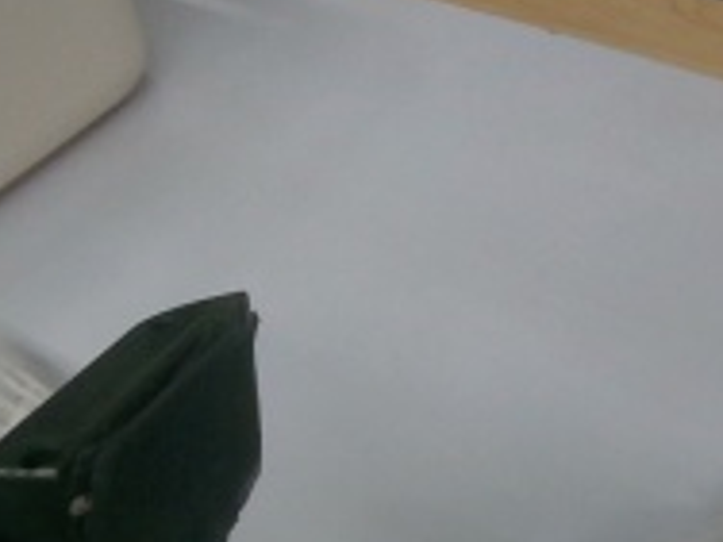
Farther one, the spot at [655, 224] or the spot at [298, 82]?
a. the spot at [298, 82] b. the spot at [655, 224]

a

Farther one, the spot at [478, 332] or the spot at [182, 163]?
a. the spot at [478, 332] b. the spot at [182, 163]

b

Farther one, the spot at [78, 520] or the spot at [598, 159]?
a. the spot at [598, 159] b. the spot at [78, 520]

a

